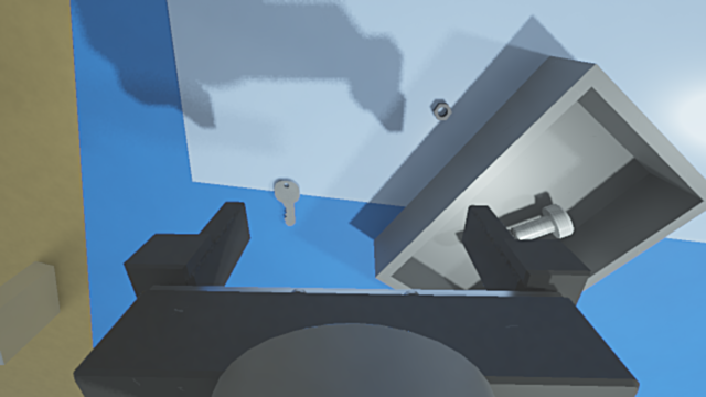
- In the tool frame, what's the up-or-down component of the offset to the tray at (x=565, y=167) from the tool axis in m? Count up as positive.
= +0.003
- Across and up/down, how far is the bolt at (x=545, y=224) from where the TCP is pointing in m? Use signs: + is right and up.
= (+0.129, -0.034)
- Exercise: find the lateral displacement from the fingertips to the tray at (x=565, y=167). (Unit: m) Positive means right.
= +0.140
- how far is the bolt at (x=545, y=224) in front of gripper along the direction its pointing
(Unit: m)
= 0.055
